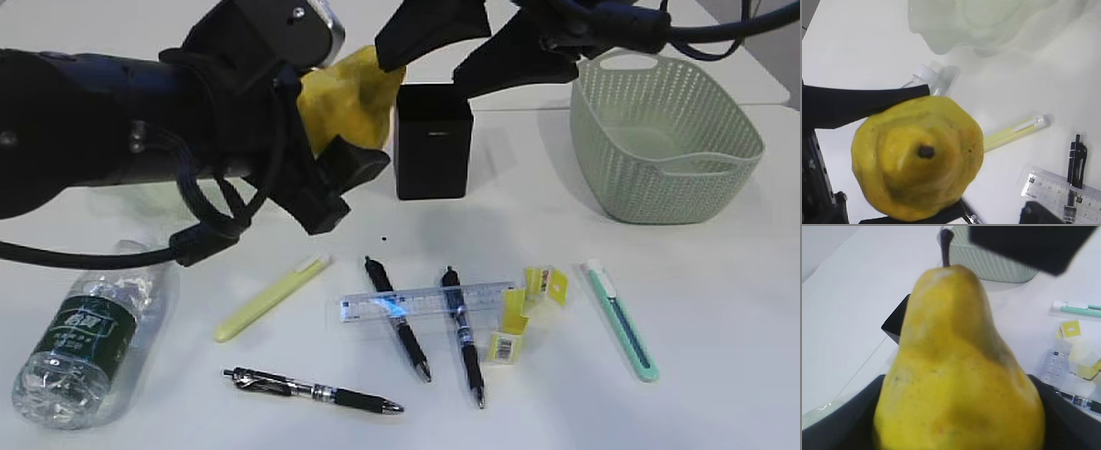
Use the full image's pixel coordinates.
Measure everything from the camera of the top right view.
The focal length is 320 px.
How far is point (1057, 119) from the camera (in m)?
0.359
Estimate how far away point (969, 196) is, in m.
0.402
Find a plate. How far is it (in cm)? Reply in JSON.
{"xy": [983, 24], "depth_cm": 43.7}
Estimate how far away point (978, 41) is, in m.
0.445
